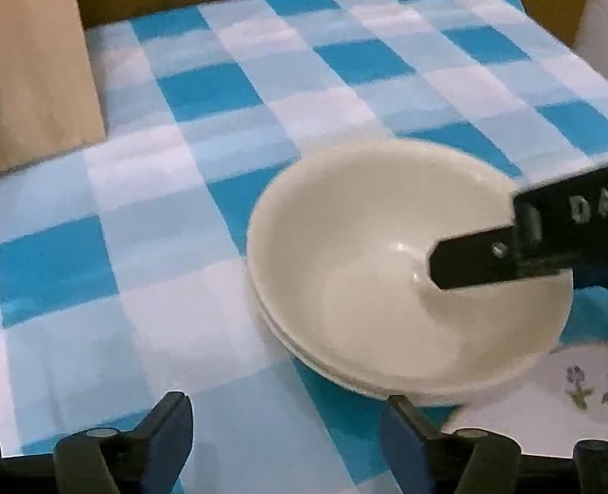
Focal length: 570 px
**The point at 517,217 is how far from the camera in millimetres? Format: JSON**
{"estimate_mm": 149}

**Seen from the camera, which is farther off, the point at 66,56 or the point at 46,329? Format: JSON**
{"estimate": "point at 66,56"}

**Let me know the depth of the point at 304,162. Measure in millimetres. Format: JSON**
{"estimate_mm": 227}

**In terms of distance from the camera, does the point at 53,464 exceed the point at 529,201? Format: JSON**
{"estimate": false}

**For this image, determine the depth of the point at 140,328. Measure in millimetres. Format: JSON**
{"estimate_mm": 225}

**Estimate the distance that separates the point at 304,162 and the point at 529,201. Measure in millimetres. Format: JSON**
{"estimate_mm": 103}

